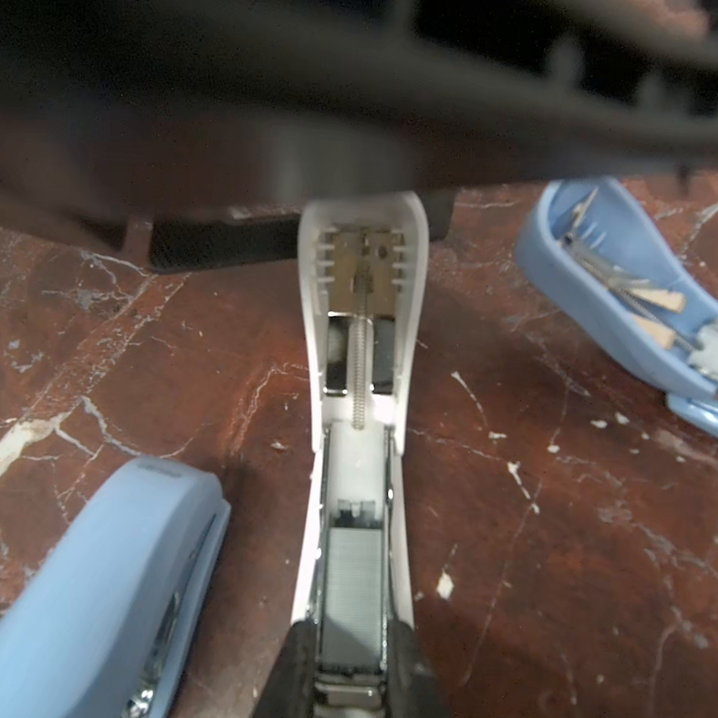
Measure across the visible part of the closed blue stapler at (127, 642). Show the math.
Physical size ~ 4.0 cm
Edge pixels: (36, 574), (179, 681)
Size in pixels = sqrt((179 - 36)**2 + (681 - 574)**2) = 179 px
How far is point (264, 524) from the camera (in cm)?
12.1
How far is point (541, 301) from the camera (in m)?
0.140
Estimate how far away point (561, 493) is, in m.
0.114
